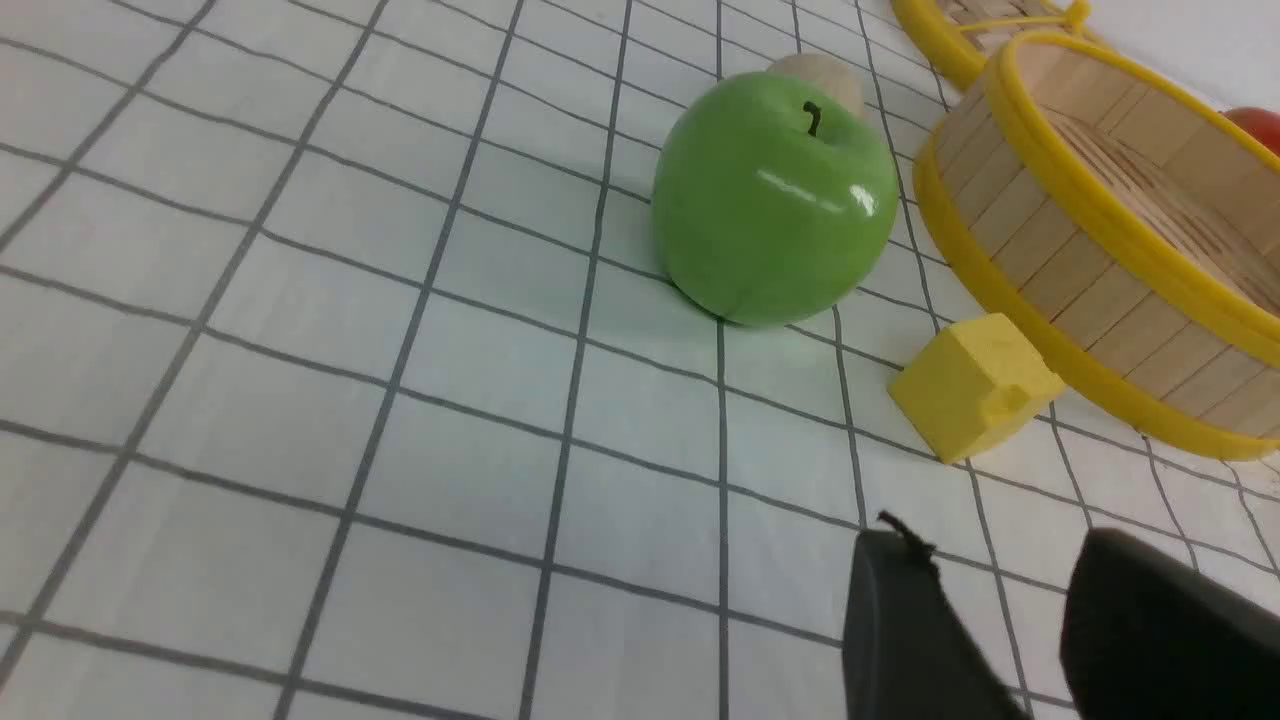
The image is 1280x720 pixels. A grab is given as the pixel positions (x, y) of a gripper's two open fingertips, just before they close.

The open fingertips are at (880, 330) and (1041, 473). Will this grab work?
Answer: Yes

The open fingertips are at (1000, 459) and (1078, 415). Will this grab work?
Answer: No

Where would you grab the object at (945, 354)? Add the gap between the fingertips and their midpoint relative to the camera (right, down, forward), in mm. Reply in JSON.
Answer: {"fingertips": [[892, 332], [1024, 481]], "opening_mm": 69, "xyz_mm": [111, 12, 324]}

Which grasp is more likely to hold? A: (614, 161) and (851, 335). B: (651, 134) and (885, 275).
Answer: B

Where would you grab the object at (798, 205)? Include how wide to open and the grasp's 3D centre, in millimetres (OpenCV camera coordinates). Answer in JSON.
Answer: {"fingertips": [[669, 117], [878, 285]], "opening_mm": 90, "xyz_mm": [42, -57, 300]}

